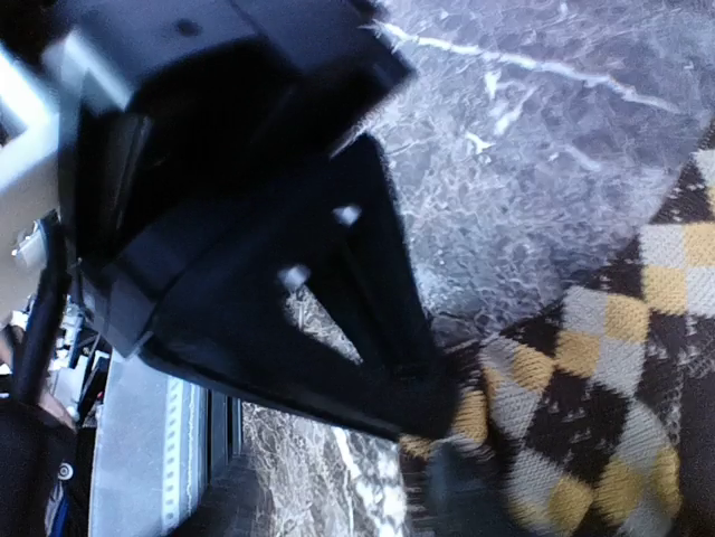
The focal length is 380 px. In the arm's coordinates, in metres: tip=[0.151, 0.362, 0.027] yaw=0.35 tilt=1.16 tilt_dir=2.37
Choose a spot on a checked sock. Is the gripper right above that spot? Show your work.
Checked sock: at (603, 414)
Going straight down, the gripper lands at: (416, 462)
Gap right in the image ~ 0.062 m
Gap up in the image ~ 0.004 m
Image right, in the arm's axes = (cos(yaw), sin(yaw)) = (cos(0.35), sin(0.35)) = (0.939, 0.343)
Image up, in the arm's axes = (-sin(yaw), cos(yaw)) = (-0.343, 0.939)
Move = gap right * image right + gap up * image up = 0.062 * (0.939, 0.343) + 0.004 * (-0.343, 0.939) = (0.057, 0.025) m
New position = tip + move = (0.151, 0.362) + (0.057, 0.025) = (0.208, 0.387) m
Distance to move = sqrt(0.057**2 + 0.025**2) = 0.062 m
Lined up (within 0.02 m)? 0.062 >= 0.02, so no
